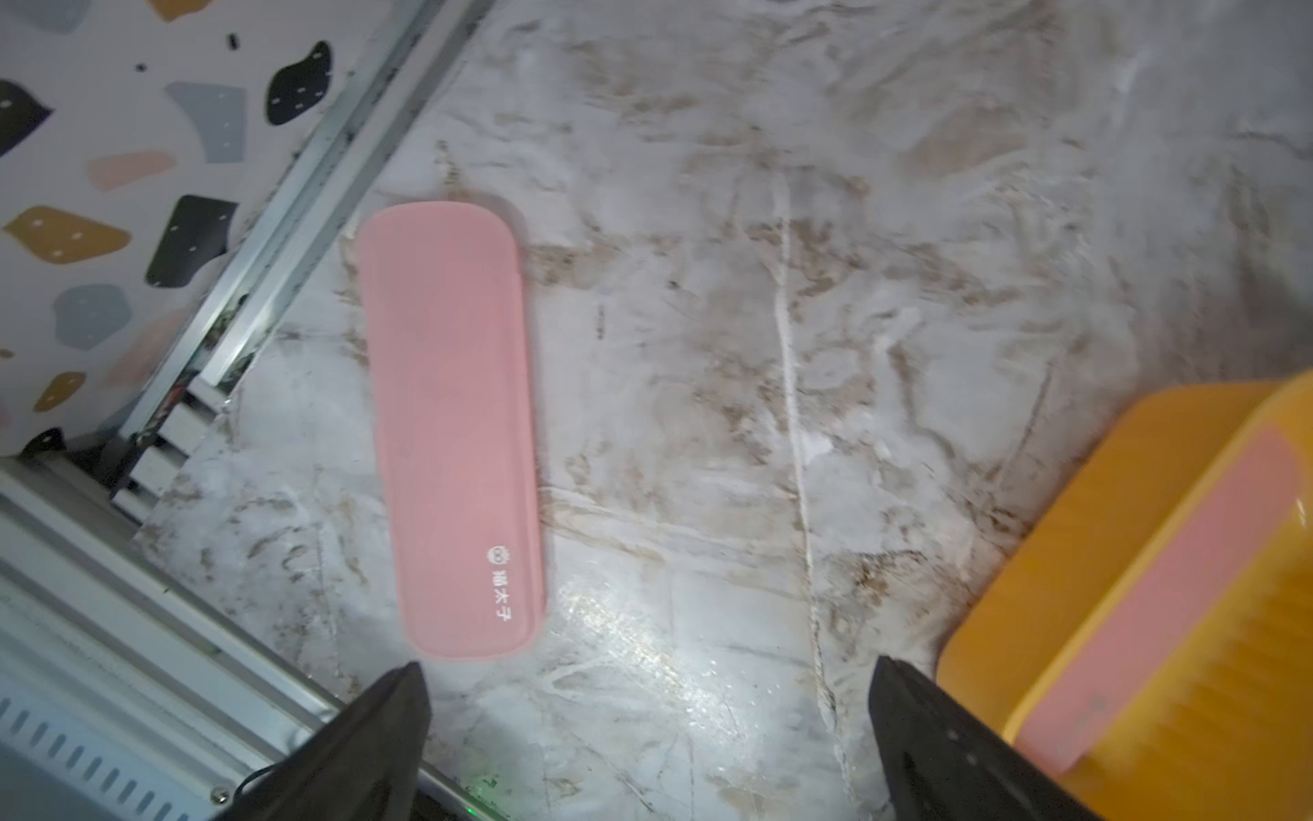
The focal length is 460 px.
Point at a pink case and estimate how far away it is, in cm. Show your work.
Location: (440, 254)
Endpoints: (375, 437), (531, 423)
Size in the image = sqrt((531 - 375)^2 + (437 - 423)^2) = 157 px
Real size: about 7.7 cm
Distance from the camera = focal length * real size / size in the image = 460 * 7.7 / 157 = 22.6 cm
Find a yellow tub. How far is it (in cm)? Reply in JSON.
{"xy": [1128, 654], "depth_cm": 25.1}
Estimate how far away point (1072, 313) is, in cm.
25.1
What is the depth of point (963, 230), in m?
0.242
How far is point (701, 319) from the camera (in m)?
0.241
